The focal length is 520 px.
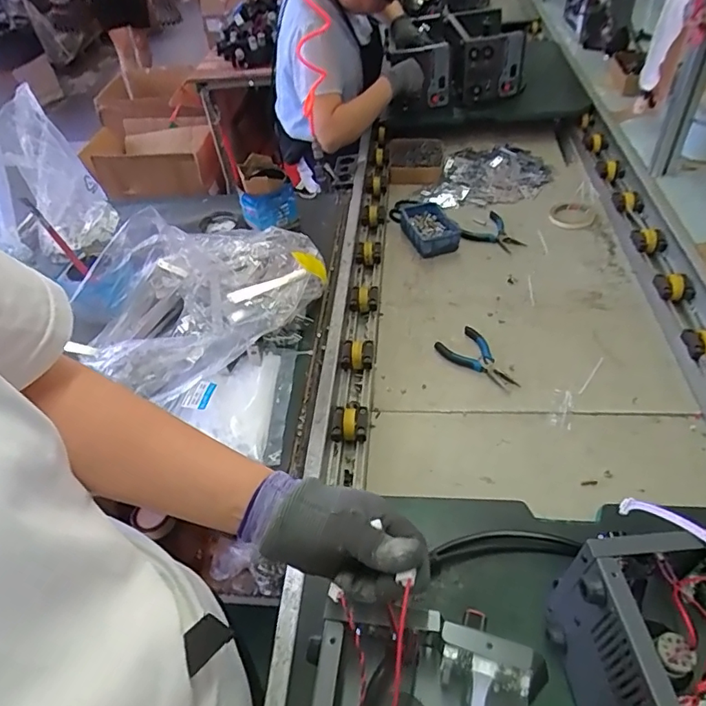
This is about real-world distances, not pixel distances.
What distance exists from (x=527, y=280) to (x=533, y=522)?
569 mm

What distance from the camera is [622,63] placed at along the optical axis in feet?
4.99

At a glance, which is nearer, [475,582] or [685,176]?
[475,582]

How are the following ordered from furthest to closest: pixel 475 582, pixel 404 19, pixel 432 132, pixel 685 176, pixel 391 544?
pixel 432 132, pixel 404 19, pixel 685 176, pixel 475 582, pixel 391 544

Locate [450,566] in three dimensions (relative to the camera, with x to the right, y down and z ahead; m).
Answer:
(0.109, 0.238, 0.576)

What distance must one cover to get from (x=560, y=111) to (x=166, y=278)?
3.806 feet

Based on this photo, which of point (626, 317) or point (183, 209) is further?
point (183, 209)

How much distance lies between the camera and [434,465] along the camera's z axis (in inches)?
30.26

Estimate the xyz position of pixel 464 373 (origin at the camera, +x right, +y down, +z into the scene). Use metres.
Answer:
(0.191, 0.035, 0.883)

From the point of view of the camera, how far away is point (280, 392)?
2.527ft

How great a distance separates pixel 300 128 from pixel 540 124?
0.65 meters

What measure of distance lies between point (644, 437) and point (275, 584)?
686mm

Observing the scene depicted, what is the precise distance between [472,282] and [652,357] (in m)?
0.35

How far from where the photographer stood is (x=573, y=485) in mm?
721

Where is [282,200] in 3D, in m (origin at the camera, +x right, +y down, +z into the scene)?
(-0.141, -0.306, 1.034)

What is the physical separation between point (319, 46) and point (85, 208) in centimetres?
68.9

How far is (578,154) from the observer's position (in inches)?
53.76

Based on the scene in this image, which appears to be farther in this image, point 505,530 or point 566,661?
point 505,530

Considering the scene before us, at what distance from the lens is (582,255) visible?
1.08 metres

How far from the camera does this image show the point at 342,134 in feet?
4.41

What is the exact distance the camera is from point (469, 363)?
892 mm

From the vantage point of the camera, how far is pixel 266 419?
73.8 centimetres

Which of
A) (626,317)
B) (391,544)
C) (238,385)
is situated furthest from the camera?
(626,317)
